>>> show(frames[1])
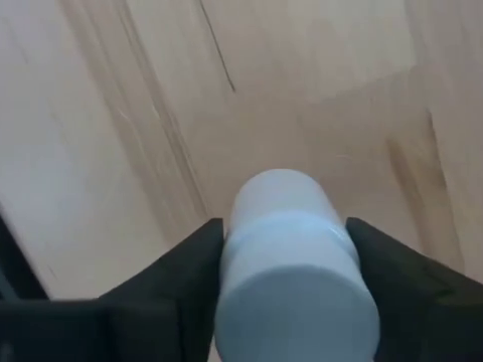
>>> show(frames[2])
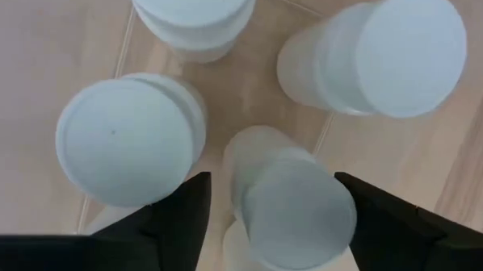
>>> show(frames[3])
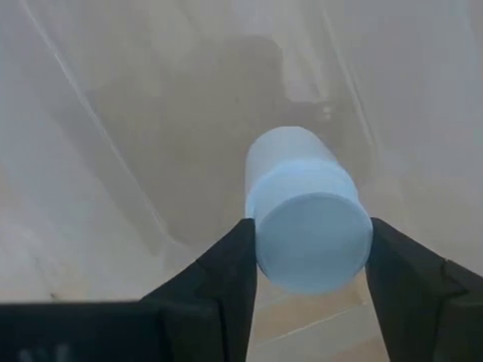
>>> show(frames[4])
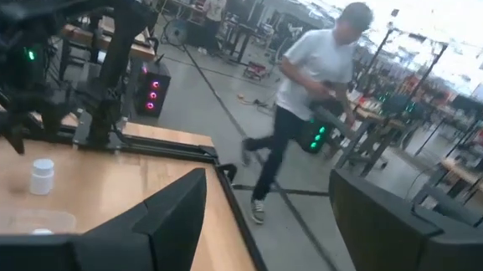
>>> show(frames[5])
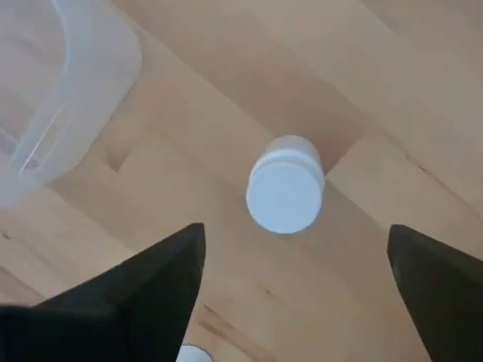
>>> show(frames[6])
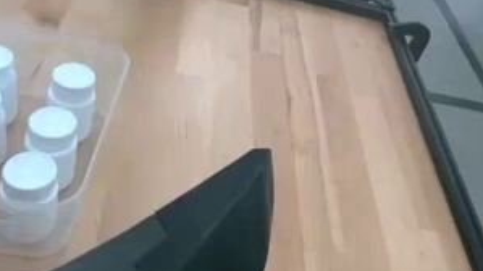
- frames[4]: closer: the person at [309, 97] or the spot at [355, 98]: the person at [309, 97]
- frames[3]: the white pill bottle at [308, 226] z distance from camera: 4 inches
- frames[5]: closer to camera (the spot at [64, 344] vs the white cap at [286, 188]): the spot at [64, 344]
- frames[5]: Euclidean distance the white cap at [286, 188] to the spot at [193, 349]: 8 inches
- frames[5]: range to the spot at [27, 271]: 12 inches
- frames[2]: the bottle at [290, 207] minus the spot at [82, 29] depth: -2 inches
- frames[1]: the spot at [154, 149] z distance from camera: 6 inches
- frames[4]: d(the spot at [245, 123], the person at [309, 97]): 74 inches
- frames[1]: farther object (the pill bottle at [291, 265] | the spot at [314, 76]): the spot at [314, 76]
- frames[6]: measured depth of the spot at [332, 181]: 24 inches
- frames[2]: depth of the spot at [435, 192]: 7 inches
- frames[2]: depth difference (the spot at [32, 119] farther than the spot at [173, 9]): 3 inches
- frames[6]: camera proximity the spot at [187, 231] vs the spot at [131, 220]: the spot at [187, 231]
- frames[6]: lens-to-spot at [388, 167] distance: 25 inches
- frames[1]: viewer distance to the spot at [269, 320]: 3 inches
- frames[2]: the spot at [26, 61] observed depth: 5 inches
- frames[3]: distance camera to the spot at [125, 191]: 7 inches
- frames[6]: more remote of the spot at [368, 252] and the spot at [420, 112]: the spot at [420, 112]
